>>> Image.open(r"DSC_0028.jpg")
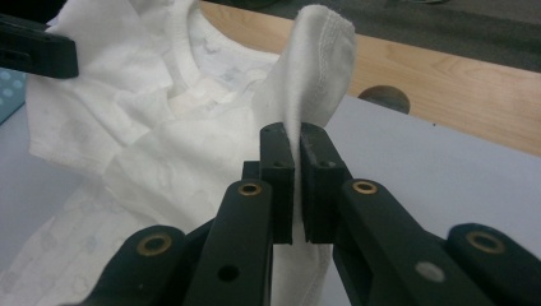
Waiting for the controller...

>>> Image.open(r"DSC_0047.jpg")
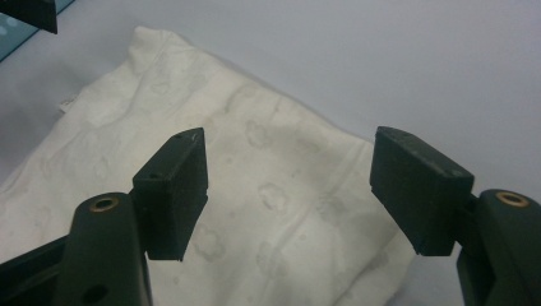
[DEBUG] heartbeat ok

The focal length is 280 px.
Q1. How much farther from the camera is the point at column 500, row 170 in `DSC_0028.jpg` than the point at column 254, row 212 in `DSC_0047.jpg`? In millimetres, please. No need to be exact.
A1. 37 mm

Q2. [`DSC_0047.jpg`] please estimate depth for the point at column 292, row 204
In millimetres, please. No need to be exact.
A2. about 154 mm

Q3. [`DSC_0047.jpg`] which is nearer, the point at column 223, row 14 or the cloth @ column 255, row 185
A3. the cloth @ column 255, row 185

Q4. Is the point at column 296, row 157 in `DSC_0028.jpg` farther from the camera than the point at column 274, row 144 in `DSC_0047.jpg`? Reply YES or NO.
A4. NO

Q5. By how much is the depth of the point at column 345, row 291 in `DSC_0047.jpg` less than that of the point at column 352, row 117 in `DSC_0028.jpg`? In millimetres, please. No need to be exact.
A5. 120 mm

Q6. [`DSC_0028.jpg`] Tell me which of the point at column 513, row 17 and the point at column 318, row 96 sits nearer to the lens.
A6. the point at column 318, row 96

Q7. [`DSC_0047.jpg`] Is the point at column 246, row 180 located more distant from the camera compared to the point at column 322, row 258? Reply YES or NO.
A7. YES

